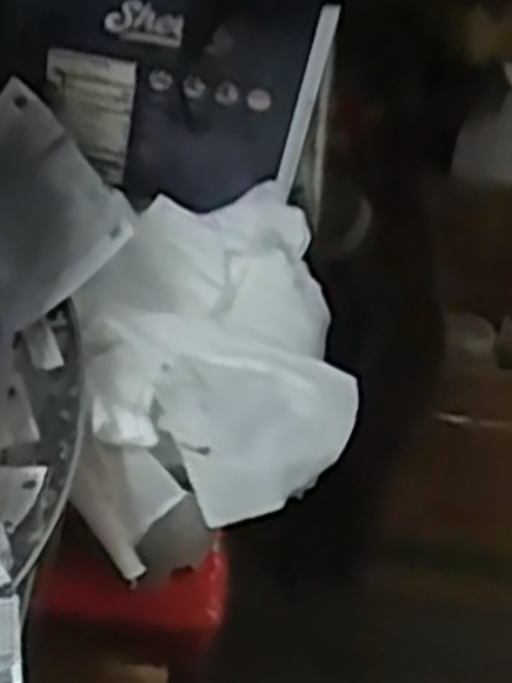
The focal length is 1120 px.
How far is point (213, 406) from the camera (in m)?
0.528
